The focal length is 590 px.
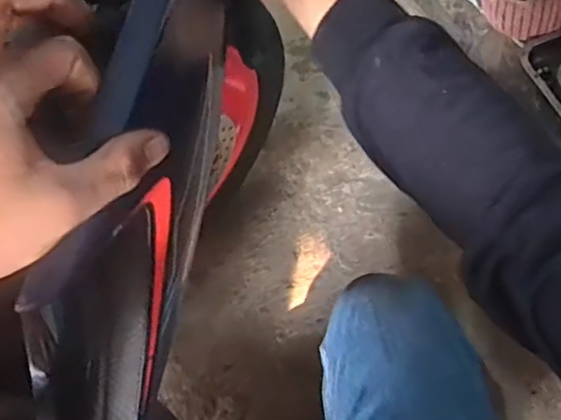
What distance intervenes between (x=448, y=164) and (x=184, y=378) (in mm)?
694

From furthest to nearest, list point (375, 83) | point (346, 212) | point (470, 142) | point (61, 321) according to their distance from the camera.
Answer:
point (346, 212), point (375, 83), point (470, 142), point (61, 321)

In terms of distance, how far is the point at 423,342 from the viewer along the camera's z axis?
0.65m

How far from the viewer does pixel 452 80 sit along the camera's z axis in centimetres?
33.0

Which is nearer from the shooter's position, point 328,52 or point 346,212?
point 328,52

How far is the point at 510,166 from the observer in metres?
0.31

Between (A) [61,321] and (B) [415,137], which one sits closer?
(A) [61,321]

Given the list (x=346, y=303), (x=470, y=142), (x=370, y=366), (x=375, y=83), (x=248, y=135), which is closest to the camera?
(x=470, y=142)

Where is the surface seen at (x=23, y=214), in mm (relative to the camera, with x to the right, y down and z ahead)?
(-98, 1, 243)

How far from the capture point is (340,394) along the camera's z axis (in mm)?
658

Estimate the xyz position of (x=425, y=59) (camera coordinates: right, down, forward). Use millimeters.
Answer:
(85, -88, 335)

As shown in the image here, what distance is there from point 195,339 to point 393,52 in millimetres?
712

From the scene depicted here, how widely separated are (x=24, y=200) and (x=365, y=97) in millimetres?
212

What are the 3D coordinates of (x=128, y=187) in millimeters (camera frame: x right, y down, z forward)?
(-64, -10, 267)

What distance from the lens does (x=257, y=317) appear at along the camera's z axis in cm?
95.6

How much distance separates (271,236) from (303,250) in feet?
0.22

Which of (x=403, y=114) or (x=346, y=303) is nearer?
(x=403, y=114)

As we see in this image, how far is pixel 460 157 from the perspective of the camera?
33.4 cm

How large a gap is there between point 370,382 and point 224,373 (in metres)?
0.35

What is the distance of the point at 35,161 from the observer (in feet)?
0.81

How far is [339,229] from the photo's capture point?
3.243ft

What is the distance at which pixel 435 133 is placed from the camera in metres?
0.34
